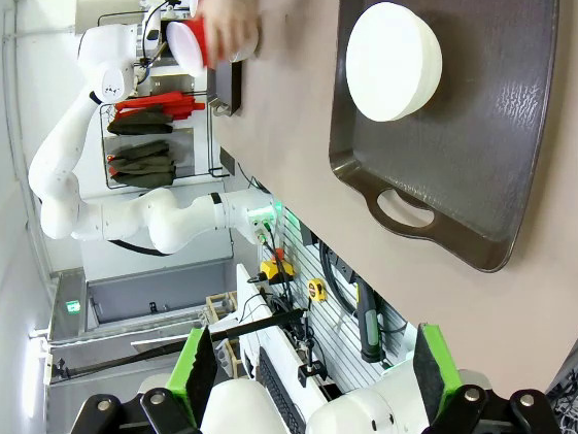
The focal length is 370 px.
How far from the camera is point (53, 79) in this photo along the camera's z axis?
10.376 feet

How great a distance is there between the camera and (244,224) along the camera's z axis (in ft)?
3.81

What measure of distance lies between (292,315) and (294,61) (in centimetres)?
75.1

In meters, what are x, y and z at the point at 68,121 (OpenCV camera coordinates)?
(-0.478, -0.210, 0.695)

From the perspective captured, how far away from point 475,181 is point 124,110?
4.16 m

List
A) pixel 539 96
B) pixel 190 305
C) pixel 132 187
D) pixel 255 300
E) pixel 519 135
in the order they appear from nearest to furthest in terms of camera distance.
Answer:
pixel 539 96, pixel 519 135, pixel 255 300, pixel 132 187, pixel 190 305

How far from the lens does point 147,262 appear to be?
163.64 inches

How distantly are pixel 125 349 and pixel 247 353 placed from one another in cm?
245.9

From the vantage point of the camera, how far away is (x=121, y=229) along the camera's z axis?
968mm

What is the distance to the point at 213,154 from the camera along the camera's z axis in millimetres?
4545

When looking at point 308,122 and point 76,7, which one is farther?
point 76,7

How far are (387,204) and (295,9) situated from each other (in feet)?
1.30

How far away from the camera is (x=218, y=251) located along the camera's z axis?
14.862 feet

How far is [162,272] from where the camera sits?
168.51 inches

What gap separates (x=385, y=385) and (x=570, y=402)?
0.85 meters

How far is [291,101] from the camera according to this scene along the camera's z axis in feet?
2.12

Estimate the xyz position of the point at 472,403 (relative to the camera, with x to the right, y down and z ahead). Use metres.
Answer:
(0.048, 0.049, 0.081)

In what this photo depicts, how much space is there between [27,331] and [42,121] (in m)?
2.12

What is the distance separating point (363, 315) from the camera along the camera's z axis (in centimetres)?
70.7

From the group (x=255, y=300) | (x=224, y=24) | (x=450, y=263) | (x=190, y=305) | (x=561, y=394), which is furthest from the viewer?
(x=190, y=305)

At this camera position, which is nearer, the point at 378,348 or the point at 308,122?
the point at 308,122

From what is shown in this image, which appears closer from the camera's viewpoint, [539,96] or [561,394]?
[539,96]

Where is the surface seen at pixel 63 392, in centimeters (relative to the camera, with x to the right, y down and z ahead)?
(-211.2, 158.9, 274.9)
